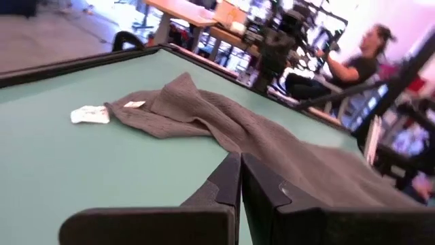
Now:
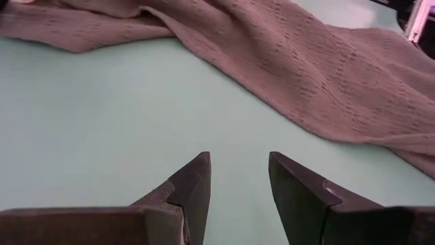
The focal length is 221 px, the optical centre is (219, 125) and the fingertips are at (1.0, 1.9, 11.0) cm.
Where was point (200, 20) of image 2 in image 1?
[228, 129]
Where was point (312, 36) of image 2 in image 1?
[293, 148]
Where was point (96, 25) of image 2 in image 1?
[170, 124]
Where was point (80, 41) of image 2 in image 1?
[163, 132]
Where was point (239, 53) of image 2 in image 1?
[250, 151]
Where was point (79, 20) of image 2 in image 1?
[160, 120]
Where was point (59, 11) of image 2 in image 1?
[150, 114]
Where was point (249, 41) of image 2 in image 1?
[256, 146]
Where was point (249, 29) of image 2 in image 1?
[255, 139]
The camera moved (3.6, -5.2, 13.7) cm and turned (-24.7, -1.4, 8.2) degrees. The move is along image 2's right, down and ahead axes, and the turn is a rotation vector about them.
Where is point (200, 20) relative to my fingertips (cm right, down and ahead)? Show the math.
In image 1: (228, 129)
Lens distortion: small
Without the rotation = (228, 129) rotated by (24.7, 1.4, -8.2) degrees = (228, 26)
Disparity in x = 228 − 200 = 28 px
Pixels from centre = 228 − 219 = 9 px
Depth = (focal length × move right − pixels from centre × move ahead) / disparity = (221 × 3.6 − 9 × 13.7) / 28 = (795.6 − 123.3) / 28 = 672.3 / 28 = 24.0 cm
Right of the camera = (x − centre x) × depth / focal length = (200 − 219) × 24.0 / 221 = -2.1 cm
Down from the camera = (y − centre y) × depth / focal length = (20 − 125) × 24.0 / 221 = -11.4 cm
Offset = (right, down, depth) − fingertips = (-2.1, -11.4, 24.0) − (1.0, 1.9, 11.0) = (-3.1, -13.3, 13.0) cm
Between the fingers? no
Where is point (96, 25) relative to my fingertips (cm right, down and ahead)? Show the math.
In image 1: (170, 124)
Lens distortion: small
Without the rotation = (170, 124) rotated by (24.7, 1.4, -8.2) degrees = (164, 31)
Disparity in x = 164 − 96 = 68 px
Pixels from centre = 164 − 219 = -55 px
Depth = (focal length × move right − pixels from centre × move ahead) / disparity = (221 × 3.6 − (-55) × 13.7) / 68 = (795.6 − (-753.5)) / 68 = 1549.1 / 68 = 22.8 cm
Right of the camera ≈ -12.8 cm
Down from the camera ≈ -10.5 cm
Offset = (right, down, depth) − fingertips = (-12.8, -10.5, 22.8) − (1.0, 1.9, 11.0) = (-13.8, -12.4, 11.8) cm
Between the fingers? no
